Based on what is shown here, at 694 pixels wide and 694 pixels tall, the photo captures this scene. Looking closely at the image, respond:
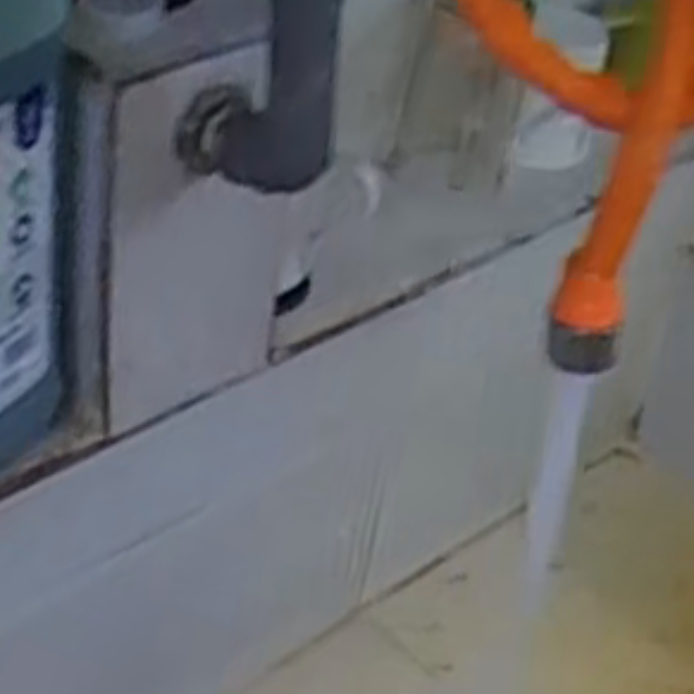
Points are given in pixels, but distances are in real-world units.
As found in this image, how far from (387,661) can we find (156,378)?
36.7 cm

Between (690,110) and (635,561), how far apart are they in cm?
64.2

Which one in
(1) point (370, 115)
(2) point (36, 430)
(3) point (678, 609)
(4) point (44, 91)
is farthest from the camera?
(3) point (678, 609)

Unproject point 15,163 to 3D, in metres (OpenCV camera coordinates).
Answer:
(-0.129, -0.072, 0.544)

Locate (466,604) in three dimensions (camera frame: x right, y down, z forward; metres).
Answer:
(0.083, 0.182, 1.016)

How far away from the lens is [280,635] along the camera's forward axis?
37.86 inches

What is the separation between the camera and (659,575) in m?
1.03

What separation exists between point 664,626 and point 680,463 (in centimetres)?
21.0

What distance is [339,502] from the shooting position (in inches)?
36.24

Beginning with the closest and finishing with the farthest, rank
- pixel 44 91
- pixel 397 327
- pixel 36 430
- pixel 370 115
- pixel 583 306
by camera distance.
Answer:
pixel 583 306
pixel 44 91
pixel 36 430
pixel 397 327
pixel 370 115

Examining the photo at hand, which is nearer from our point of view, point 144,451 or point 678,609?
point 144,451

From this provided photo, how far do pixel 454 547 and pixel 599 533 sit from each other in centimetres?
10.7

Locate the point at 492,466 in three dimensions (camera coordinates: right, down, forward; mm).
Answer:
(101, 83, 1009)

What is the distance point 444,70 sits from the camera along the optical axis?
0.82 meters

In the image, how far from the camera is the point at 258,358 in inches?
28.99

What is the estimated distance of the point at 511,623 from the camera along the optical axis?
3.296 ft

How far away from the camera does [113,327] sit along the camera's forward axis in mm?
664

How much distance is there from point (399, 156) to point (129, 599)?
331 mm

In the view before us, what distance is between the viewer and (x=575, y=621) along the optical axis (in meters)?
1.01

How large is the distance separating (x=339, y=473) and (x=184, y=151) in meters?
0.34

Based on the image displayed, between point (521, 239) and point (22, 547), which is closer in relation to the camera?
point (22, 547)

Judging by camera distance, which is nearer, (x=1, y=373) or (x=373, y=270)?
(x=1, y=373)

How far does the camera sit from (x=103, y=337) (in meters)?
0.66
